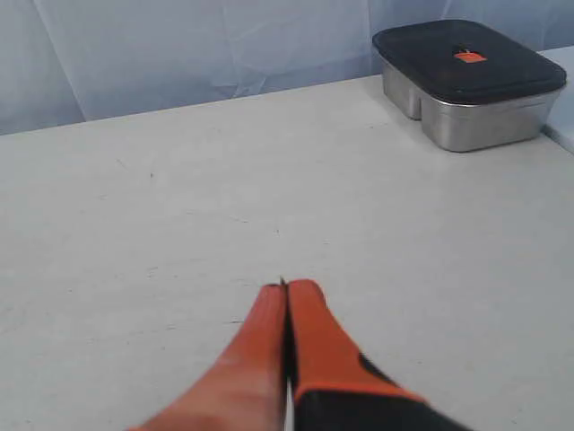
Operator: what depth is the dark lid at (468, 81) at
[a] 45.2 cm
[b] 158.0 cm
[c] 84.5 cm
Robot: a
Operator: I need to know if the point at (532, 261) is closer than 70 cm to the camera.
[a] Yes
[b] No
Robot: a
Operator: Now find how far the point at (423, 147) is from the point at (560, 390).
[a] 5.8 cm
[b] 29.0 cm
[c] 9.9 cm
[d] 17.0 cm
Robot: b
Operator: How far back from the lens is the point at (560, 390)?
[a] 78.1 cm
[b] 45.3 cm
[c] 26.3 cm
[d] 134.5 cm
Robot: c
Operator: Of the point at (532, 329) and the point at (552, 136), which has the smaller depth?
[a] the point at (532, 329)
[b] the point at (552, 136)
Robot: a
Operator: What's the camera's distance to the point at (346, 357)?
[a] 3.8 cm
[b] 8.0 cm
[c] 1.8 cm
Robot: b
